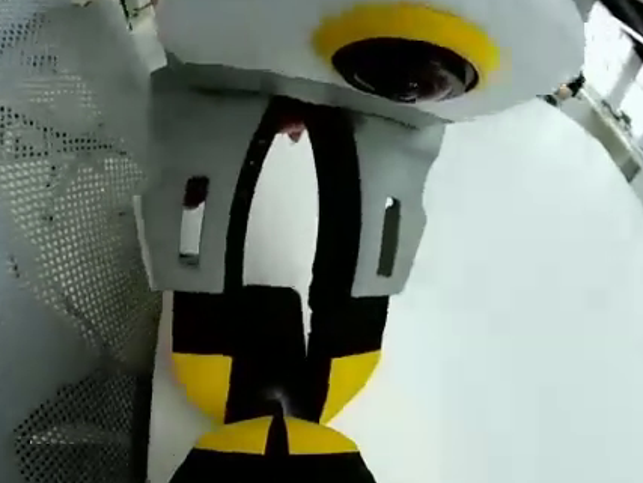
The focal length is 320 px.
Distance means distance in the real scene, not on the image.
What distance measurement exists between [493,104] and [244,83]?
5.8 centimetres

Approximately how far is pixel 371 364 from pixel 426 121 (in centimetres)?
9.0

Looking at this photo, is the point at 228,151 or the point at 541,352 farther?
the point at 541,352

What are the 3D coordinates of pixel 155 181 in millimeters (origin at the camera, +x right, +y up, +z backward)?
(-44, 17, -76)

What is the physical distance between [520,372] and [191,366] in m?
0.20

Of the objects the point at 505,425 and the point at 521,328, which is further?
the point at 521,328

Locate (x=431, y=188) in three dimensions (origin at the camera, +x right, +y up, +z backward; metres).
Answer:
(0.093, 0.044, -0.254)

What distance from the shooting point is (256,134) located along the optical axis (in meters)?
0.08

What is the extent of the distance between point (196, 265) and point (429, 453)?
149 mm

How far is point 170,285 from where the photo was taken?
87 mm

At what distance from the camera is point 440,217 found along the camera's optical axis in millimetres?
237

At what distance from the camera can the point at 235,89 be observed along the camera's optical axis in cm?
7.3

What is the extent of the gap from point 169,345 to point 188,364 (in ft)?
0.16

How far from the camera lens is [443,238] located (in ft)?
0.73

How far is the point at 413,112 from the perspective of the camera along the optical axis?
84 millimetres

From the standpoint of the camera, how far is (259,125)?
8.1 centimetres

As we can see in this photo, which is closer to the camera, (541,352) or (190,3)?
(190,3)

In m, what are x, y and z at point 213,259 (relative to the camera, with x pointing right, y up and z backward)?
(-0.031, -0.005, -0.088)

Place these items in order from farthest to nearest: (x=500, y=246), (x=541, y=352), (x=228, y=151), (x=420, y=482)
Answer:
1. (x=500, y=246)
2. (x=541, y=352)
3. (x=420, y=482)
4. (x=228, y=151)

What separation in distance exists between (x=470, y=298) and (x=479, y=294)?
11 mm

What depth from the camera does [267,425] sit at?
9.2 centimetres

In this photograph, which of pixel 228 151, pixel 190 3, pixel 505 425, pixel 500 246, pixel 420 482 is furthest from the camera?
pixel 500 246

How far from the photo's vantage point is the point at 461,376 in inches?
6.47
